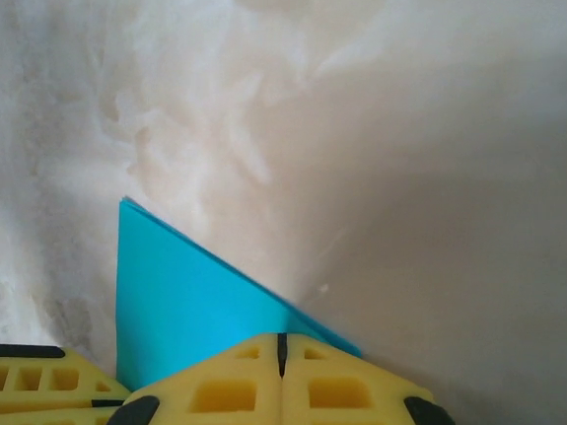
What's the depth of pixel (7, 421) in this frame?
approx. 12.6cm
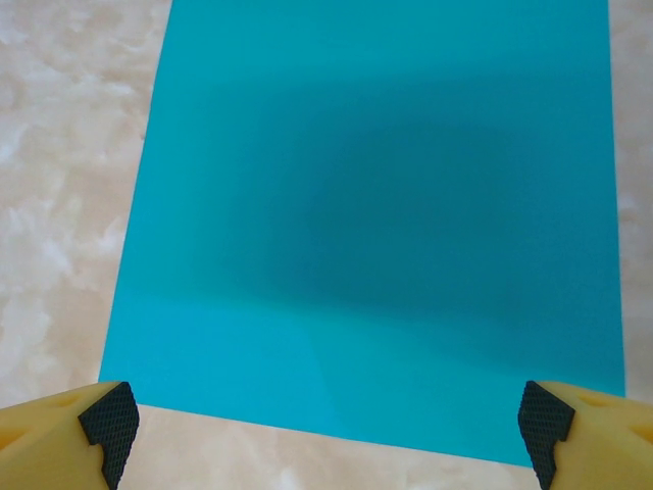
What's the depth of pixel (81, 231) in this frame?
approx. 18.8cm
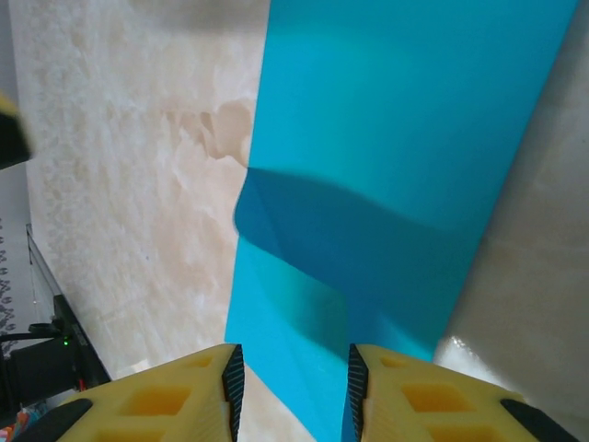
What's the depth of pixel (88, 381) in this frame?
approx. 40.6cm
